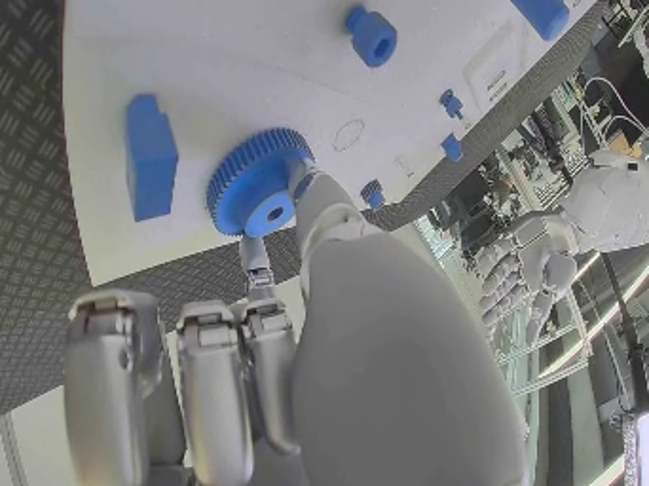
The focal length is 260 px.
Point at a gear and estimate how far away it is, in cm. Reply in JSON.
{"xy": [260, 185], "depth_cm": 11.4}
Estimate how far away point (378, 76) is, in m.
0.117
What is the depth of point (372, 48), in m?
0.064
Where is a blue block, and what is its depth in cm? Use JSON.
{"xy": [150, 158], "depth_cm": 5.2}
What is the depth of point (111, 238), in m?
0.087
